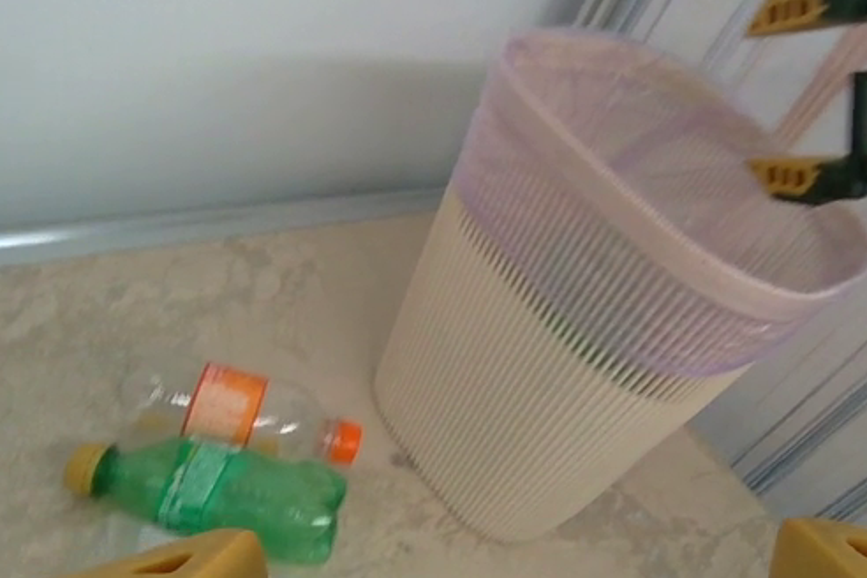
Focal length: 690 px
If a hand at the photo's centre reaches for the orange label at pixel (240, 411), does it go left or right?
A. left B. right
A. left

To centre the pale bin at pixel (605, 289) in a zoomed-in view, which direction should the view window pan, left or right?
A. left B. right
B. right

